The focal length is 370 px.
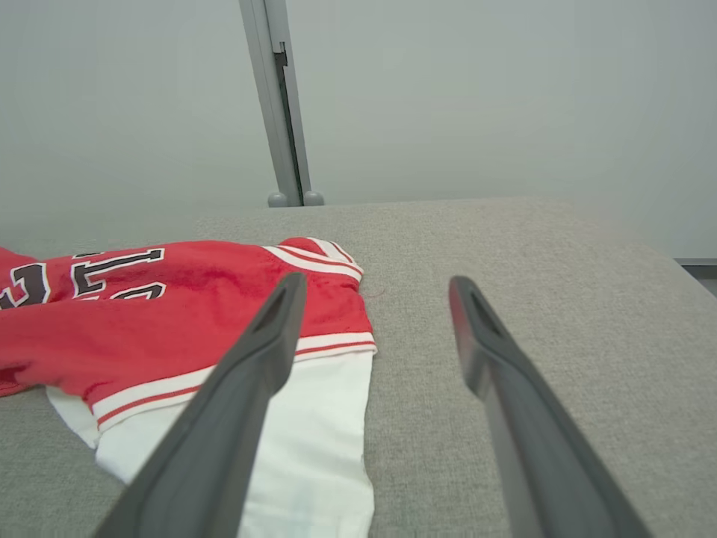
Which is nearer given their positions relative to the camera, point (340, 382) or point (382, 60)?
point (340, 382)

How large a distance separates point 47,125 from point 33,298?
59.4 centimetres

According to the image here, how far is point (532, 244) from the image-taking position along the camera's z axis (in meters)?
0.35

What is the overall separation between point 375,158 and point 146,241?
0.42 m

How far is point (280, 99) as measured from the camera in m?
0.63

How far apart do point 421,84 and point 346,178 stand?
214mm

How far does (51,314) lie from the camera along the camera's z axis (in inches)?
9.59

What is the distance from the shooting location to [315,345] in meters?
0.24

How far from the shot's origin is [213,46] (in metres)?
0.58

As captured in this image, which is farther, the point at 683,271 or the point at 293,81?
the point at 293,81

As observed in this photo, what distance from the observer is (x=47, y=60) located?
1.964 ft

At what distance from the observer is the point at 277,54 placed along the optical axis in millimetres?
591

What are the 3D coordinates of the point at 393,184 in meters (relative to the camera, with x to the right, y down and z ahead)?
(0.070, -0.167, 0.709)

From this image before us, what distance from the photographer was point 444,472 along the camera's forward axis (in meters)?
0.19

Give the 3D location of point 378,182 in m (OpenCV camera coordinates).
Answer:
(0.039, -0.169, 0.709)

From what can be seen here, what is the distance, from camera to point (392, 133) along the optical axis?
2.128 feet

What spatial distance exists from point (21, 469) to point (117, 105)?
62.9 centimetres

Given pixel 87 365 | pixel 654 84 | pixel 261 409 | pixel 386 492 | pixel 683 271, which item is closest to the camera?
pixel 261 409

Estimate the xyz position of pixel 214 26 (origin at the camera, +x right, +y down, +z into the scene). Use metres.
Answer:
(-0.222, -0.374, 0.564)

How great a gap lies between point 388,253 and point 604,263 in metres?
0.20

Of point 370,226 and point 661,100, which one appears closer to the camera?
point 370,226

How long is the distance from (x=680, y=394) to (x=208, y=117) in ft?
2.37

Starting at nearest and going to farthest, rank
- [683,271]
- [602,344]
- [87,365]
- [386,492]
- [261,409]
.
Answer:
[261,409]
[386,492]
[87,365]
[602,344]
[683,271]
